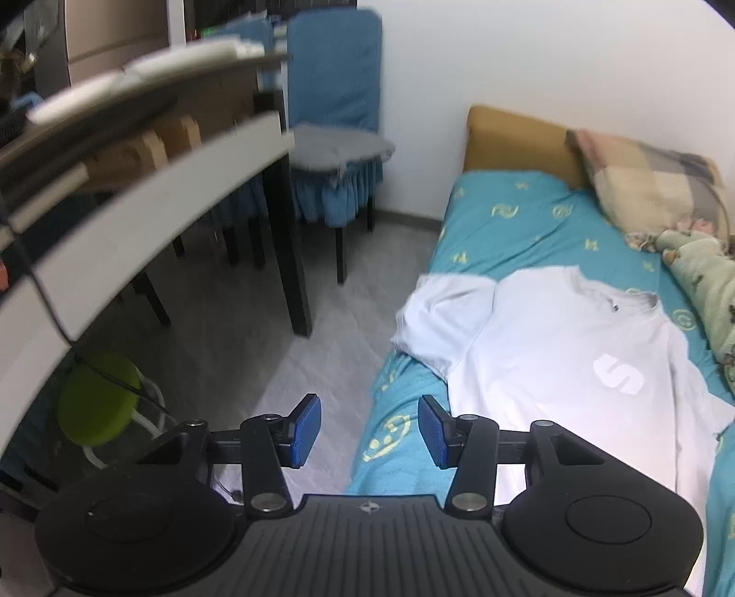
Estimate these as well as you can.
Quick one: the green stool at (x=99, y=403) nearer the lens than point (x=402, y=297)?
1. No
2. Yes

2. Yes

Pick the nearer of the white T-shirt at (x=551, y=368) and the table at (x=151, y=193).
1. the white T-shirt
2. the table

2. the table

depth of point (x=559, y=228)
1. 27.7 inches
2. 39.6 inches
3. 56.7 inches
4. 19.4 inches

1. 27.7 inches

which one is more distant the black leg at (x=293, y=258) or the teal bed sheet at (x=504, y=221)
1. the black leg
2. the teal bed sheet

1. the black leg

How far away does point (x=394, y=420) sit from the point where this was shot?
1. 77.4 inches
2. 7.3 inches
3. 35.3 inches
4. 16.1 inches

4. 16.1 inches

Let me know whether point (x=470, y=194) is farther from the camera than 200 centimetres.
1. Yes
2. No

2. No

